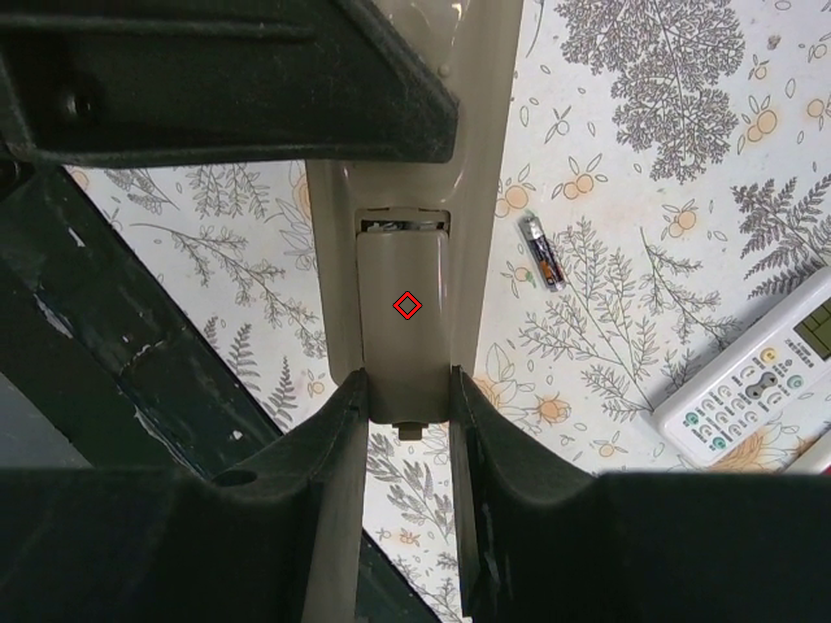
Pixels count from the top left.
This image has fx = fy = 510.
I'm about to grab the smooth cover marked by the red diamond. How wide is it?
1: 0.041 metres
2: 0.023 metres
2
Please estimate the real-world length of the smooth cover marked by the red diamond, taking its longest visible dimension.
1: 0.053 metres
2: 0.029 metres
1
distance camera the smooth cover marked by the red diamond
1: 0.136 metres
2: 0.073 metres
1
